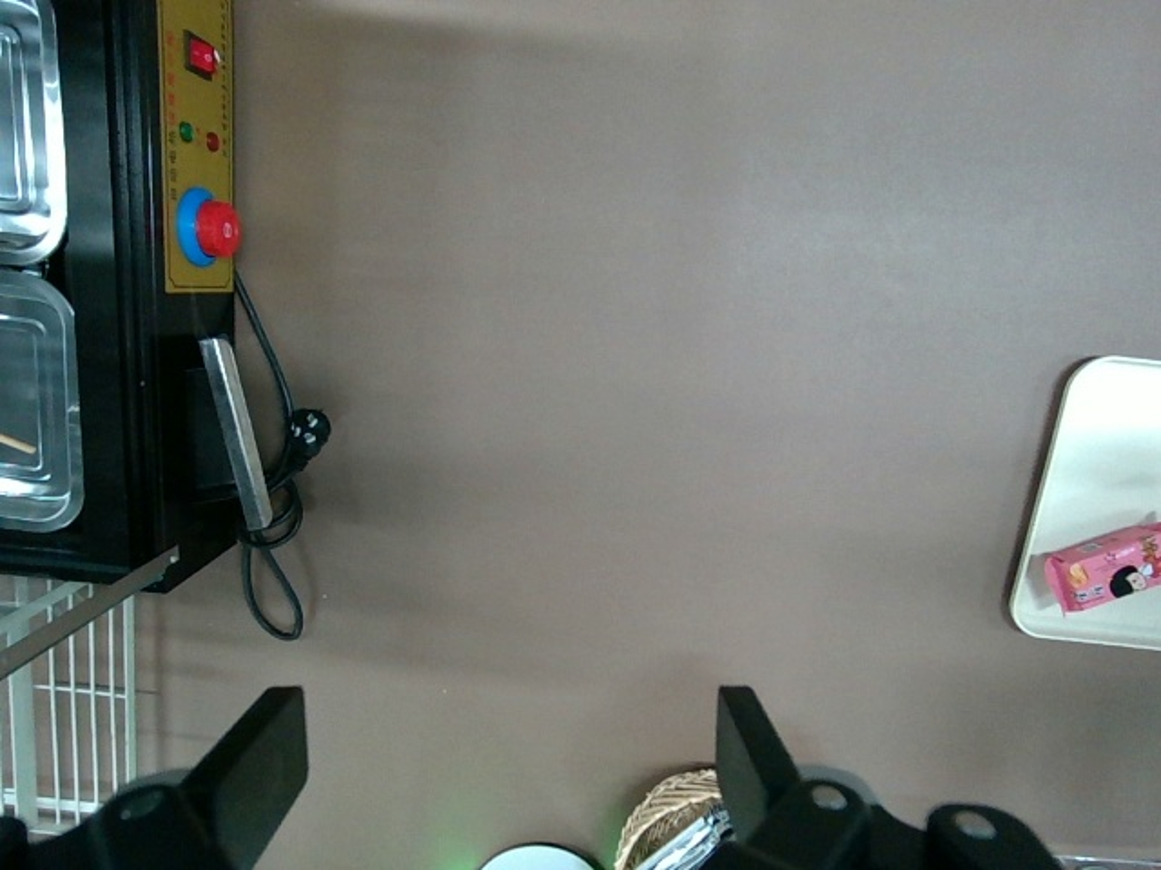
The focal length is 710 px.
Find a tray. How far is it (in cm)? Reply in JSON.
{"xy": [1107, 455], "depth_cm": 60.0}
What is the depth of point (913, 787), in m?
0.68
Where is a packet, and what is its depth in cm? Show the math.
Position in the image: (1102, 571)
Endpoints: (1097, 536), (1117, 596)
Size in pixels = sqrt((1117 - 1097)^2 + (596 - 536)^2) = 63 px
Real size ≈ 5.1 cm
Distance = focal length * real size / size in pixels = 710 * 5.1 / 63 = 57.5 cm
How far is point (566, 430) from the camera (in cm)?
61.3
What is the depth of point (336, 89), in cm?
56.0
